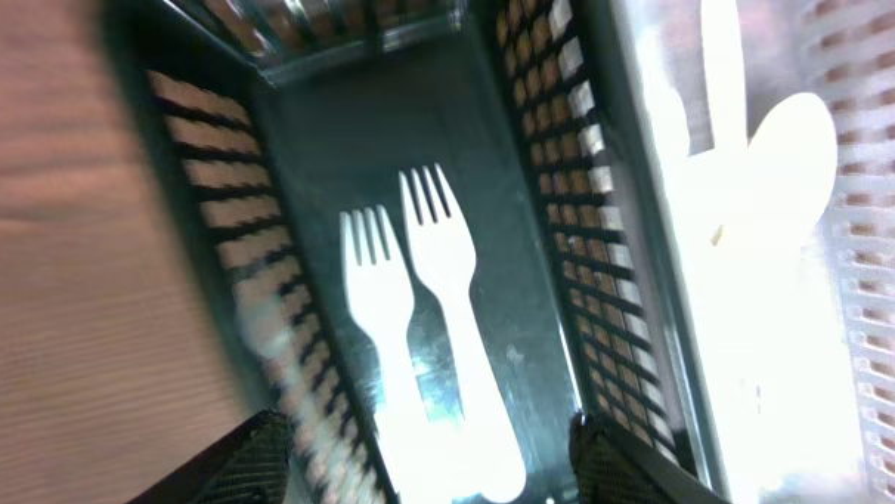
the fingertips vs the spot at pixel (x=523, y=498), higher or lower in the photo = higher
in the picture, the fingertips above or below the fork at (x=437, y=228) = below
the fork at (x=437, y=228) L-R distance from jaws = 0.5 cm right
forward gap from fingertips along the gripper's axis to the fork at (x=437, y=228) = 12.4 cm
